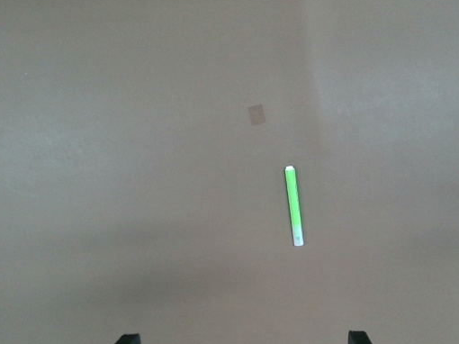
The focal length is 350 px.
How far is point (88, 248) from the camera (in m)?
0.588
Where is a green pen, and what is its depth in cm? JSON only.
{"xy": [290, 171], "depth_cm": 56.7}
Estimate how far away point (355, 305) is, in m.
0.606
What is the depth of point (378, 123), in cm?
56.5
